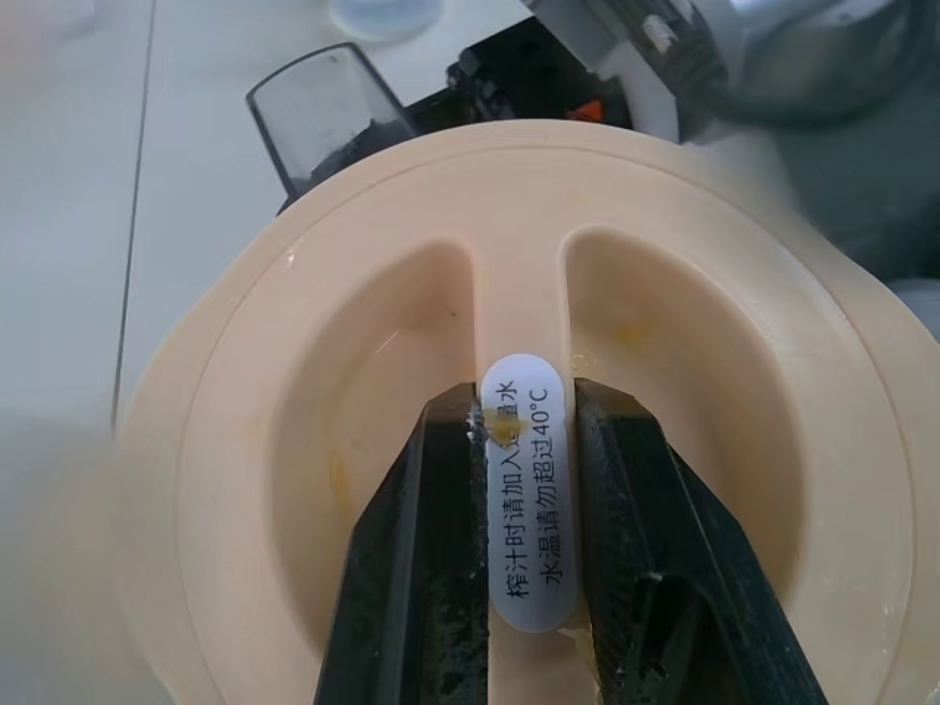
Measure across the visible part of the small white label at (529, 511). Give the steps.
True size ≈ 4.1 cm
Opposite edges: (522, 354), (535, 631)
Apparent size = √((535 − 522)² + (631 − 354)²) = 277 px
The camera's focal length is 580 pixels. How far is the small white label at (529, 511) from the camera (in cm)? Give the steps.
Distance = focal length × true size / apparent size = 580 × 4.1 / 277 = 8.6 cm
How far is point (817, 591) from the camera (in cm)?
8.3
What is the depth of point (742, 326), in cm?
9.9
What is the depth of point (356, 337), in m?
0.11
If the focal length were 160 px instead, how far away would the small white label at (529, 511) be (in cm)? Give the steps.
Distance = focal length × true size / apparent size = 160 × 4.1 / 277 = 2.4 cm
